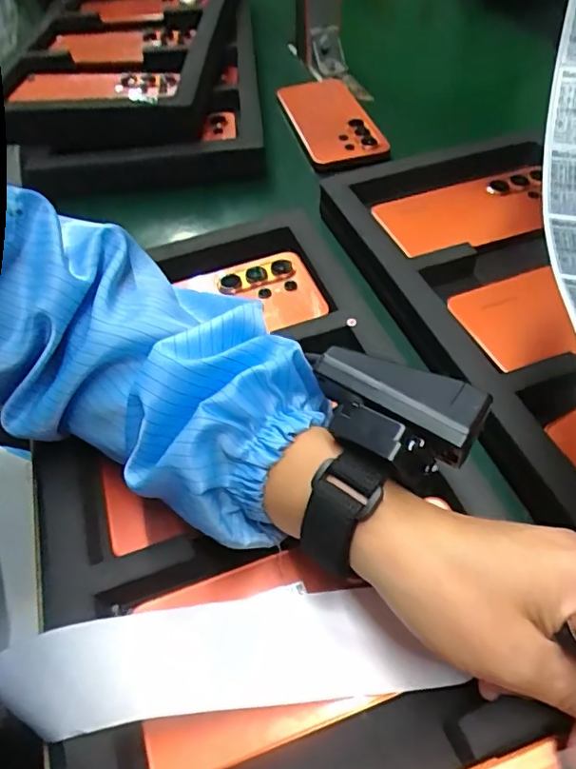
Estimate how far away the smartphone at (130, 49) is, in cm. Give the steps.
Edge pixels: (49, 50), (191, 41)
Real size across the view ≈ 15.4 cm
Size in pixels = sqrt((191 - 49)^2 + (50 - 41)^2) = 142 px
Focal length ≈ 540 px
Distance = focal length * real size / size in pixels = 540 * 15.4 / 142 = 58.6 cm
